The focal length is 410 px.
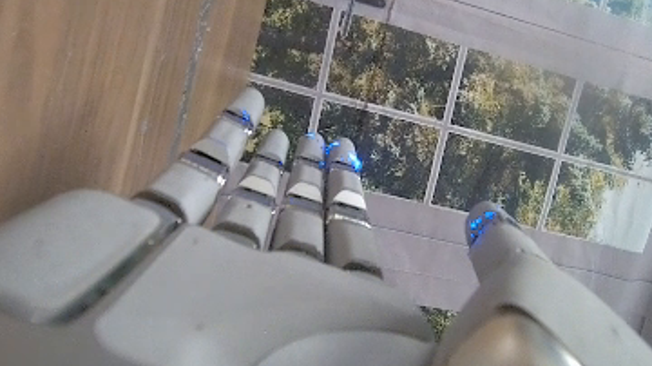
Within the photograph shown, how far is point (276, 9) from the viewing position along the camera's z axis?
1.850 feet

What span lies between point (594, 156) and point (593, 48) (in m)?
0.158

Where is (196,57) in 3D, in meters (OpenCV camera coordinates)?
(-0.102, -0.094, 0.332)

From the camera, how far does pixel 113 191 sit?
0.811ft

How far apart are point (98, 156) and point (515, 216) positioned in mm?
591

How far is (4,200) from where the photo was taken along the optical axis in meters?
0.161

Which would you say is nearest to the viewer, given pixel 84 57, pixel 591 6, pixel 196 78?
pixel 84 57

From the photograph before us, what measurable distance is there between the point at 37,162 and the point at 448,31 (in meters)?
0.537

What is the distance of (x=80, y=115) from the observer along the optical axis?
19.4 cm

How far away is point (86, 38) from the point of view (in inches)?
7.12

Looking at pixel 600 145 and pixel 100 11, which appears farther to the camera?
pixel 600 145

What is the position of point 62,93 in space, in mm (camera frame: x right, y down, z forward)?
(-107, -35, 175)

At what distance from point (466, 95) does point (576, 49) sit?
7.27 inches

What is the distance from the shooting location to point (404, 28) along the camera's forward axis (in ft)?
1.875

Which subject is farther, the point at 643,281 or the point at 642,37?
the point at 643,281

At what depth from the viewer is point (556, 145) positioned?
23.99 inches

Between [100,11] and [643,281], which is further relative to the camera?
[643,281]

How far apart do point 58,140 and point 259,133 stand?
41.6 centimetres

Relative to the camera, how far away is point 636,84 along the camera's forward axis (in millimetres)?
591

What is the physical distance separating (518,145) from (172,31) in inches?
20.75

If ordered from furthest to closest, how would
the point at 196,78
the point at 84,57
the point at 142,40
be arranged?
the point at 196,78, the point at 142,40, the point at 84,57

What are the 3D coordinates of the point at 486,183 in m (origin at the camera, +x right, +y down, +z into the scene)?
(0.254, 0.001, 0.618)

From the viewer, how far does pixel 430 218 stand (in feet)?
2.050
